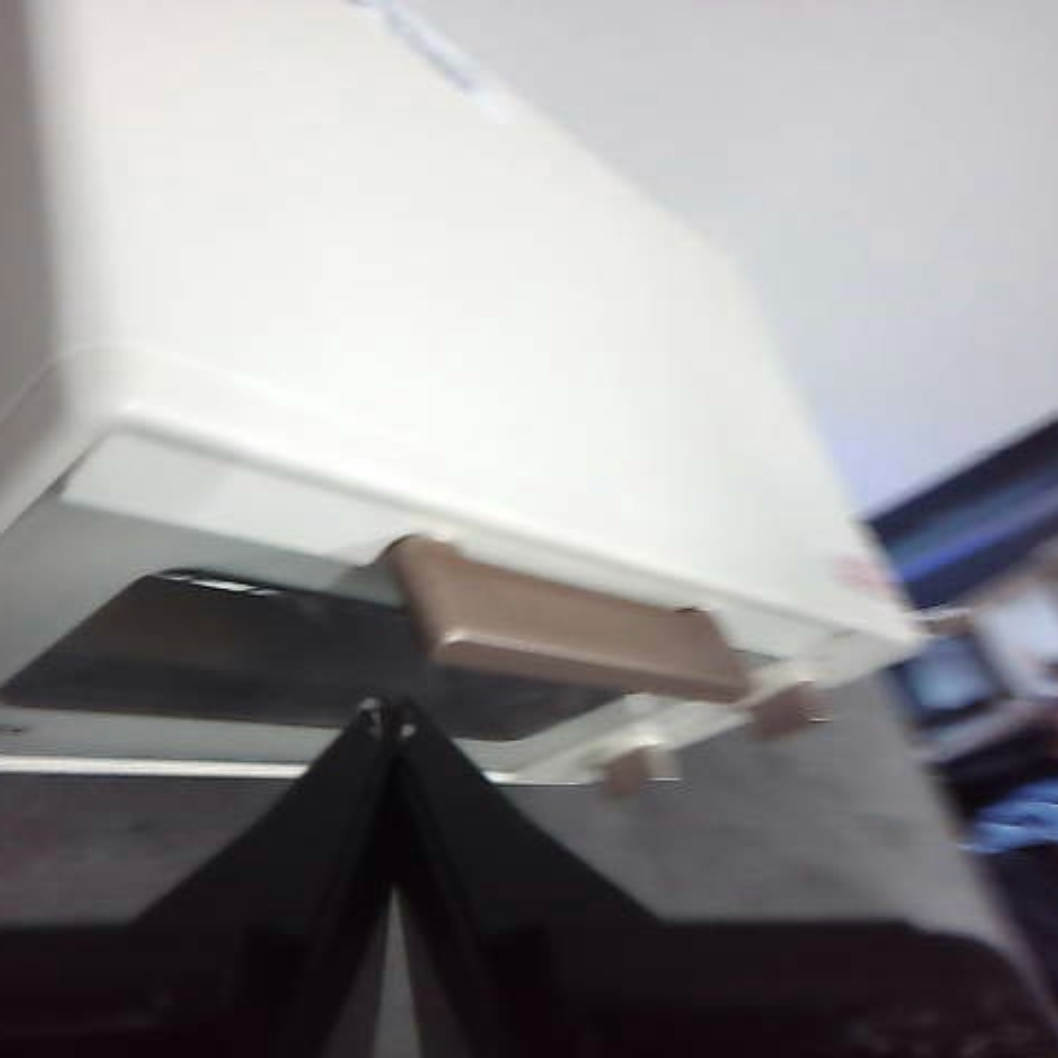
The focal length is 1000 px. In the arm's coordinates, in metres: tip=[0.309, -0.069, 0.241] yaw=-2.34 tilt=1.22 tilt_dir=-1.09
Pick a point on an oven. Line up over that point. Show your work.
Oven: pixel (331, 287)
Where the gripper would land: (286, 837)
Offset right in the picture ≈ -0.003 m
Offset up in the picture ≈ 0.120 m
Picture right, in the arm's axes = (cos(yaw), sin(yaw)) = (cos(-2.34), sin(-2.34)) = (-0.696, -0.718)
Picture up, in the arm's axes = (-sin(yaw), cos(yaw)) = (0.718, -0.696)
Move = offset right · picture right + offset up · picture up = -0.003 · (-0.696, -0.718) + 0.120 · (0.718, -0.696) = (0.088, -0.081) m
New position = tip + move = (0.309, -0.069) + (0.088, -0.081) = (0.397, -0.150) m
Length of the move = √(0.088² + (-0.081)²) = 0.120 m
Lined up already (within 0.02 m)? 0.120 ≥ 0.02, so no
